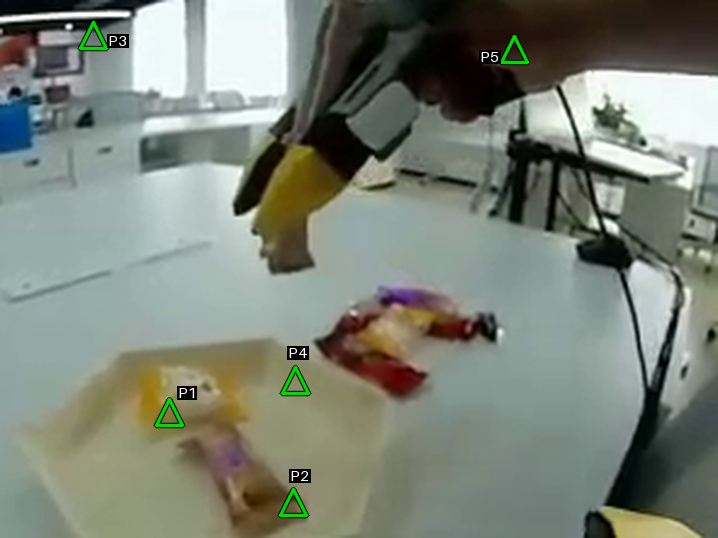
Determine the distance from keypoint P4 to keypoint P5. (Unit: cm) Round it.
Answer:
approx 26cm
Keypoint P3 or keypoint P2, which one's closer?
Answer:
Keypoint P2 is closer to the camera.
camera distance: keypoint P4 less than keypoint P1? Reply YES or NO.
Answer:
NO
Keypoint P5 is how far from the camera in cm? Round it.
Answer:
27cm or so.
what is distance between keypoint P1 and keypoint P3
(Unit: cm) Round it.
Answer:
approx 665cm
